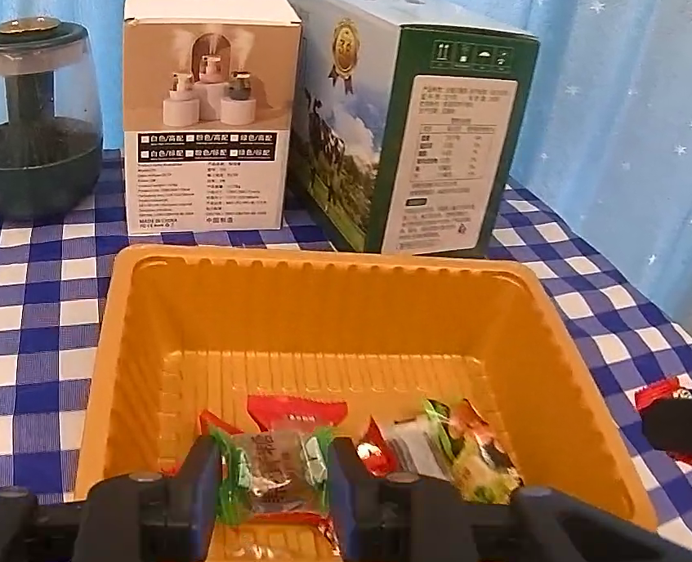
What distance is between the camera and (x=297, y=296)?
14.87 inches

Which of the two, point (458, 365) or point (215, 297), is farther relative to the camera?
point (458, 365)

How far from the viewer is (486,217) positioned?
50.4 cm

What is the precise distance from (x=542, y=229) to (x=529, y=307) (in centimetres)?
24.2

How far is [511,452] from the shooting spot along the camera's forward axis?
0.365 m

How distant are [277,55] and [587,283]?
0.333 metres

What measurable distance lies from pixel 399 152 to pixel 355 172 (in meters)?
0.043

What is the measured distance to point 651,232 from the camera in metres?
0.904

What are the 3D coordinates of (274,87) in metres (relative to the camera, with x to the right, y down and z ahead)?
(-0.053, -0.149, 0.451)

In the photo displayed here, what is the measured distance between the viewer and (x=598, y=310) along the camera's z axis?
500 mm

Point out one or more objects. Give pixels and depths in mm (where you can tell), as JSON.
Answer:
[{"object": "clear green-ended wrapper", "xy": [277, 470]}, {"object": "green box", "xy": [408, 112], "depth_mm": 412}, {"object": "white box", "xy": [207, 112], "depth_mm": 447}, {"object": "orange tray", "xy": [579, 373], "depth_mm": 336}, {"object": "dark glass jar", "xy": [32, 120]}]

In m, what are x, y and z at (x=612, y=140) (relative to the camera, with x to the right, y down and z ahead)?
(0.401, -0.210, 0.833)

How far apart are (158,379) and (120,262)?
7.3cm

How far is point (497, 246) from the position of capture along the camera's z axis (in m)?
0.561

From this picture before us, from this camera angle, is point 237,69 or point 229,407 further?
point 237,69

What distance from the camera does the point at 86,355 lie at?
0.364 metres

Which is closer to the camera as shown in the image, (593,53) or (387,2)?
(387,2)

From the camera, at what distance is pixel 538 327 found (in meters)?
0.373
